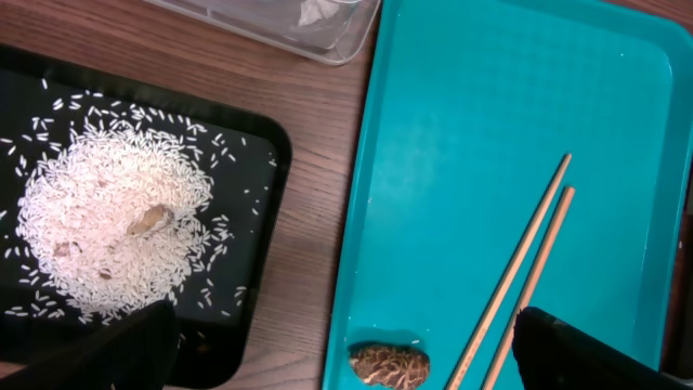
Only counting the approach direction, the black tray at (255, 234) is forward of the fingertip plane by 16 cm.
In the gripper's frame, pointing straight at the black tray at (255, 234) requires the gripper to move down.
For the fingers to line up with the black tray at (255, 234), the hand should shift 7 cm left.
